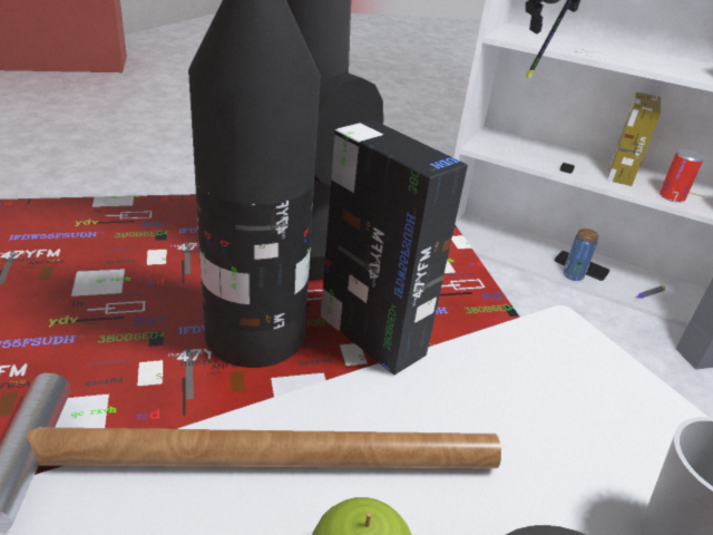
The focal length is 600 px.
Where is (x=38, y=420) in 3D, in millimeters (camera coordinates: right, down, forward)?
(-216, 104, 408)

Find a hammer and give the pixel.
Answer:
[193,449]

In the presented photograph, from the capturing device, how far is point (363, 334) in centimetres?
52.4

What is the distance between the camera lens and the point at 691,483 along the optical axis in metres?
0.349

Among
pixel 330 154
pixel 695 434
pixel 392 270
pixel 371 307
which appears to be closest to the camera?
pixel 695 434

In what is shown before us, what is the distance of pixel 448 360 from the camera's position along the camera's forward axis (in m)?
0.533

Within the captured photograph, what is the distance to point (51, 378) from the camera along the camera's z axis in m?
0.438

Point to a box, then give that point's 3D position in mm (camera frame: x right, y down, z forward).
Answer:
[388, 240], at (24, -21, 459)

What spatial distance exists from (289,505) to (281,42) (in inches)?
11.76

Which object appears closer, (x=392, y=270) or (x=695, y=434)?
(x=695, y=434)

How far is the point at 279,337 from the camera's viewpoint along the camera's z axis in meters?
0.494

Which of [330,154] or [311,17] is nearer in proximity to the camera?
[311,17]

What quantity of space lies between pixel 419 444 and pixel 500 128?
63.33 inches

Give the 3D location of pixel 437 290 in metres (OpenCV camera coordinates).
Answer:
(0.065, 0.019, 0.490)

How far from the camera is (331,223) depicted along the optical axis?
50.5 centimetres

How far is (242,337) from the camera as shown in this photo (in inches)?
19.08

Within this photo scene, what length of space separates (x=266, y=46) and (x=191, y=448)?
0.265 metres

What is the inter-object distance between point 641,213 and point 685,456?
157.0 centimetres

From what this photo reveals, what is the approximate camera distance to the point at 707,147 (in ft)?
5.389
